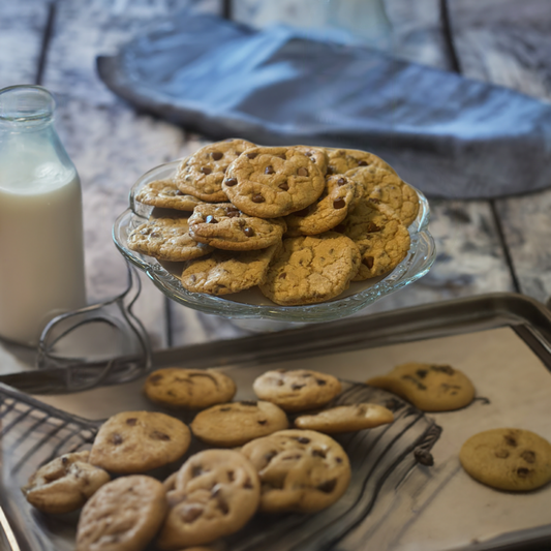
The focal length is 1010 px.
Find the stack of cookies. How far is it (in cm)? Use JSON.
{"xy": [278, 220], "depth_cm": 66.8}
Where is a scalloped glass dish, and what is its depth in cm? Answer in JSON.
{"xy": [255, 297], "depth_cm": 65.9}
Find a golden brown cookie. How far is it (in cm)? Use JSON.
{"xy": [299, 470], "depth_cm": 65.1}
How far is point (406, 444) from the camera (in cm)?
71.3
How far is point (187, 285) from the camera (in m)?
0.64
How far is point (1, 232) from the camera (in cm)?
80.4
